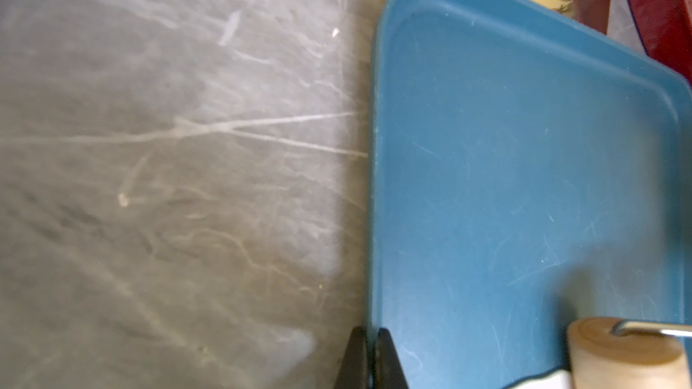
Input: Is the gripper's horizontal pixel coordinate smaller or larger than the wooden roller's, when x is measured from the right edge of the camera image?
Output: larger
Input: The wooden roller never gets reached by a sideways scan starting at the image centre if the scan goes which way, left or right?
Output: left
